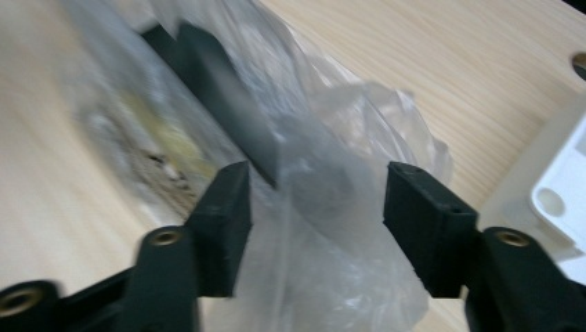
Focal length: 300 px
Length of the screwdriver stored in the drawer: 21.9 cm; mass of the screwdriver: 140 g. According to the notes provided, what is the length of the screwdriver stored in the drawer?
21.9 cm

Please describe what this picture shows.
A clear plastic bag holding a dark, flat item and other blurry contents lies on a light wood-grain surface, with black gripper fingers in the foreground and part of a white object at the right edge.

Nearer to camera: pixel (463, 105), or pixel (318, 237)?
pixel (318, 237)

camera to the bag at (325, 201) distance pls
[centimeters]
22.3 centimetres

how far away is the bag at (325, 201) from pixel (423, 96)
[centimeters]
14.7 centimetres

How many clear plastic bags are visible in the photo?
One

